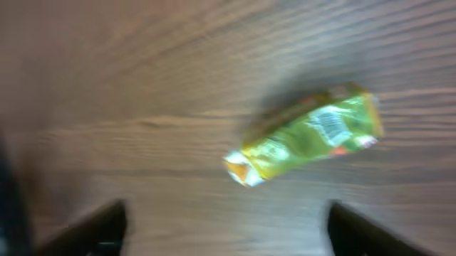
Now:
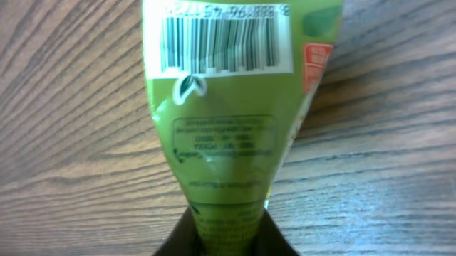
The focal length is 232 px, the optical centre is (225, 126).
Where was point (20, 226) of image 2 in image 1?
[102, 150]
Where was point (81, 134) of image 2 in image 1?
[176, 100]
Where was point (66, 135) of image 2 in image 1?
[165, 99]
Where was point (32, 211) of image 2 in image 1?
[117, 141]
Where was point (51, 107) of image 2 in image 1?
[162, 81]
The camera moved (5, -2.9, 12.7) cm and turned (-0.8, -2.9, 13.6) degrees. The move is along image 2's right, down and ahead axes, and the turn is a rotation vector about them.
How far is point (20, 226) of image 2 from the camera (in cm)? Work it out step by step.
In image 1: (102, 150)
Lens distortion: small
Corrected for the turn = (102, 150) rotated by (0.8, 2.9, -13.6) degrees = (125, 172)
Shift in x = 125 - 20 = 105 px
Pixels from centre = 125 - 225 = -100 px
Depth = (focal length * move right - pixels from centre * move ahead) / shift = (232 * 5 - (-100) * 12.7) / 105 = (1160 - (-1270)) / 105 = 2430 / 105 = 23.1 cm
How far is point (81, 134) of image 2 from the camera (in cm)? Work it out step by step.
In image 1: (176, 100)
Lens distortion: small
Corrected for the turn = (176, 100) rotated by (0.8, 2.9, -13.6) degrees = (183, 108)
Shift in x = 183 - 81 = 102 px
Pixels from centre = 183 - 225 = -42 px
Depth = (focal length * move right - pixels from centre * move ahead) / shift = (232 * 5 - (-42) * 12.7) / 102 = (1160 - (-533.4)) / 102 = 1693.4 / 102 = 16.6 cm
